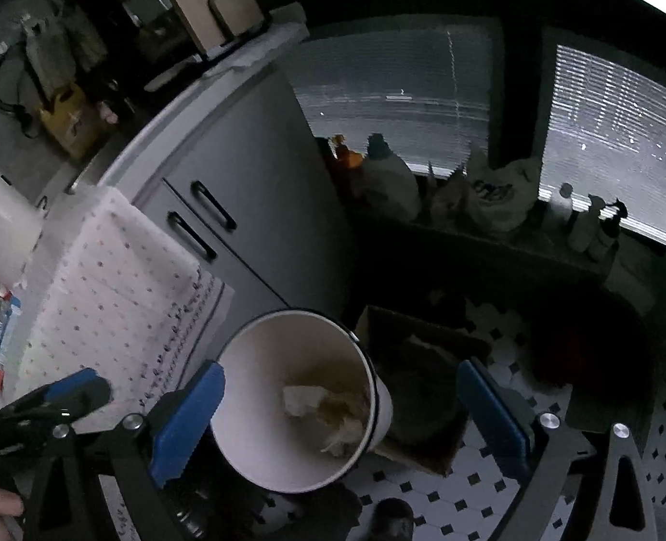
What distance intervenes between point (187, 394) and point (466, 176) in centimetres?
69.9

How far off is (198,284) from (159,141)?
0.758ft

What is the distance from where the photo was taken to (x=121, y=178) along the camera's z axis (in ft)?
0.99

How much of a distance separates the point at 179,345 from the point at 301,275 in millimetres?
375

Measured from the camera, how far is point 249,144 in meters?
0.48

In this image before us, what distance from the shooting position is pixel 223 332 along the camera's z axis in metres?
0.55

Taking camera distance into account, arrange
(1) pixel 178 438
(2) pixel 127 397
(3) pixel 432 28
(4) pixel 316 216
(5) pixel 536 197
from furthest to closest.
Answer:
(4) pixel 316 216 > (5) pixel 536 197 > (3) pixel 432 28 > (2) pixel 127 397 > (1) pixel 178 438

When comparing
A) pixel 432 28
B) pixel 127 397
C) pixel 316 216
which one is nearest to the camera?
pixel 127 397

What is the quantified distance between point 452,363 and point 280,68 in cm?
76.4

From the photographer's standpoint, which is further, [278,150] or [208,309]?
[278,150]

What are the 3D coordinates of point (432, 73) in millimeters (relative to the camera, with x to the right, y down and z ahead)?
(209, -421, 504)

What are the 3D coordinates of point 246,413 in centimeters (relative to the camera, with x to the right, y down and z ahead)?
(-13.7, 22.5, 41.4)

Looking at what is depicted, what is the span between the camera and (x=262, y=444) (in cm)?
39.5

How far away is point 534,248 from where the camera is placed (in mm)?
628

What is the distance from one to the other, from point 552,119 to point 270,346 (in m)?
0.70

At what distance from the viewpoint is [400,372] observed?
2.485 feet

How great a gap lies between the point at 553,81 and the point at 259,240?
681 millimetres

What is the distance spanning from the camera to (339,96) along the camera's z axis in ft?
2.16

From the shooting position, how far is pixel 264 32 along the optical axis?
0.46 meters

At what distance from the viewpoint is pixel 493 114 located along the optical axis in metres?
0.51

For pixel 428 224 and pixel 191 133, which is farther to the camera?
pixel 428 224

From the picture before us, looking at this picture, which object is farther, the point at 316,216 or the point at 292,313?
the point at 316,216

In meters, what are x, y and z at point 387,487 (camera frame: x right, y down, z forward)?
(0.174, 0.707, 0.766)
